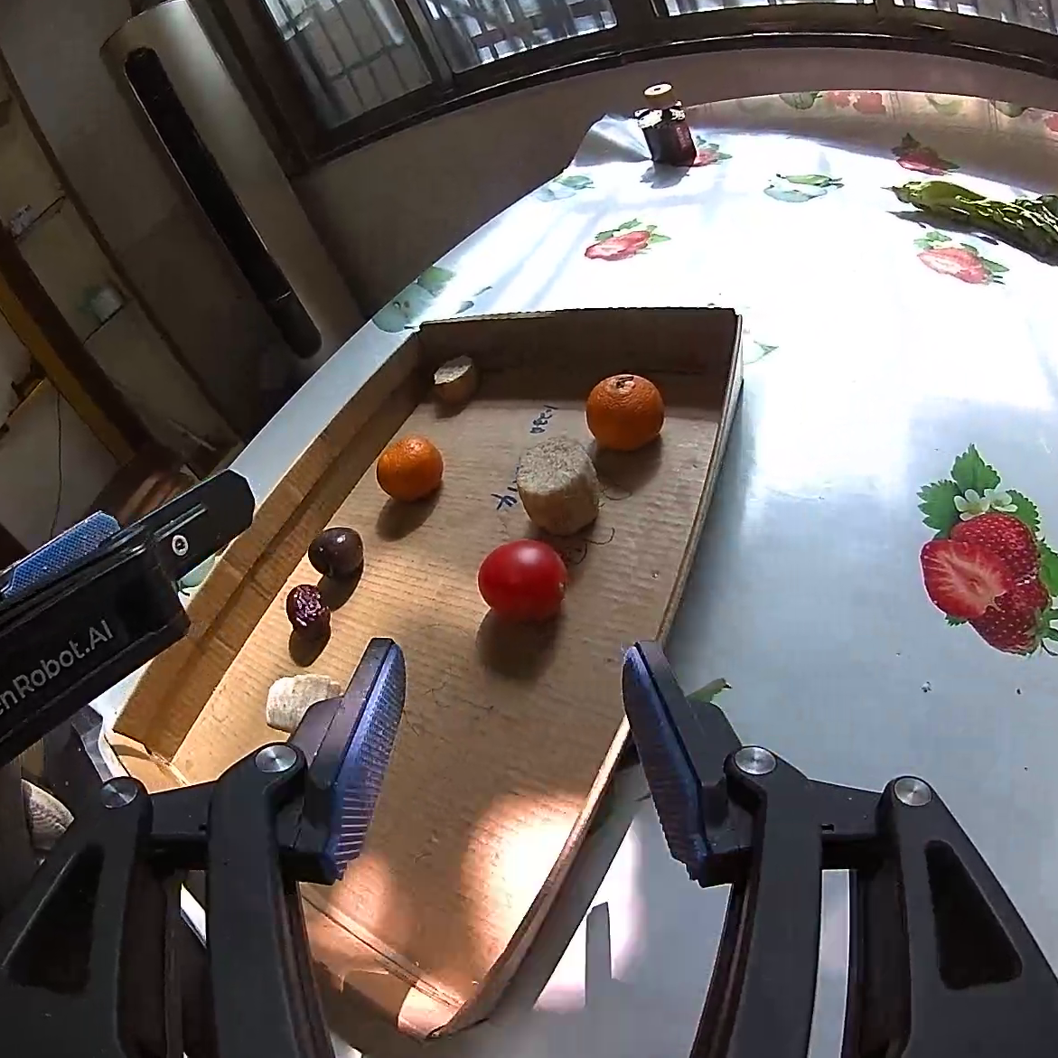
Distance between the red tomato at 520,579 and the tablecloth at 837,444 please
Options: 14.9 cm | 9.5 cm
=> 14.9 cm
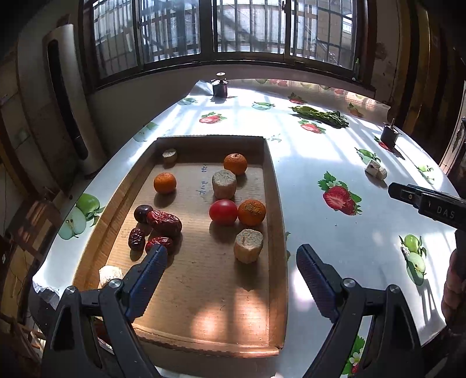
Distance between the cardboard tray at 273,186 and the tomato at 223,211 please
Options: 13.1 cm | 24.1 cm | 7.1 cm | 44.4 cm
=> 7.1 cm
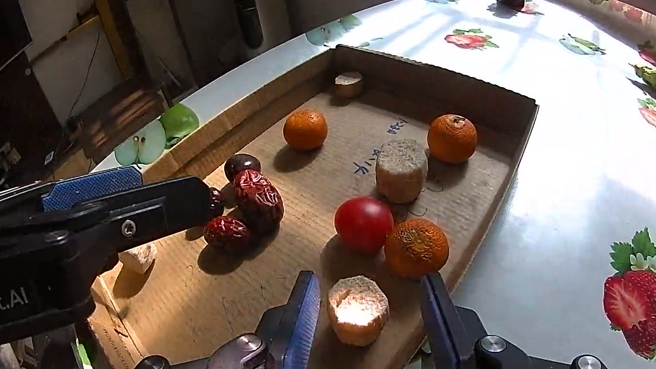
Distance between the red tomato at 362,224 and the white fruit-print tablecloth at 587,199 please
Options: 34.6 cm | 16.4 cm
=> 16.4 cm
